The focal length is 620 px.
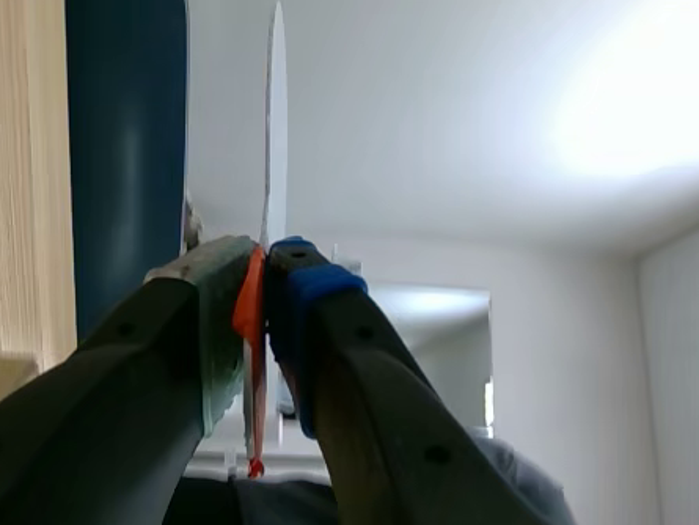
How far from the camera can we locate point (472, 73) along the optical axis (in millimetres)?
1571

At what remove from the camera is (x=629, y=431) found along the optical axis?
258.9cm

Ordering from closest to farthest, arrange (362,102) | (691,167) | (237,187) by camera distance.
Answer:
(362,102) → (691,167) → (237,187)

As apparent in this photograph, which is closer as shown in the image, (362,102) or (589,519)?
(362,102)

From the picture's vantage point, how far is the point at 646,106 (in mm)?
1669

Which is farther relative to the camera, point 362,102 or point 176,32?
point 362,102

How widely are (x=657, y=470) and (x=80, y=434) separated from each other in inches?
114.72

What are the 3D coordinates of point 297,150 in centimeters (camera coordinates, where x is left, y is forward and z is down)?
(17.3, 202.9, -37.3)

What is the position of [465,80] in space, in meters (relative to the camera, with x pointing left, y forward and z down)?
(-0.301, 1.602, -0.473)

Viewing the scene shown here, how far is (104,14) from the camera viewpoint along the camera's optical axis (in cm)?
46.2

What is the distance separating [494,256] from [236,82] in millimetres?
1499

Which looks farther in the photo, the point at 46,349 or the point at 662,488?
the point at 662,488

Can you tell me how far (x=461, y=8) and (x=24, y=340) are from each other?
47.61 inches

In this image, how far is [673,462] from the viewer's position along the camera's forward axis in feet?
8.079

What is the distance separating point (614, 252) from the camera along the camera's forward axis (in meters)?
2.727

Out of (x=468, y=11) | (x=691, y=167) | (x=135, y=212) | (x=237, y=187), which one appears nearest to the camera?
(x=135, y=212)

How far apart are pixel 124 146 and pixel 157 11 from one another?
0.115 meters

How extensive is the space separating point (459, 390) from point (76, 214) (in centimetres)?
257.3

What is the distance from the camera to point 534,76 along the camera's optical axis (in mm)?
1574

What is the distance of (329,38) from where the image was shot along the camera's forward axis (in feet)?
4.824

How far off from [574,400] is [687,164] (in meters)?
1.099

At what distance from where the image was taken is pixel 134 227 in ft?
1.792

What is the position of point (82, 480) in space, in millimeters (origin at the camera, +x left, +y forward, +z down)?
(30, 68, 24)
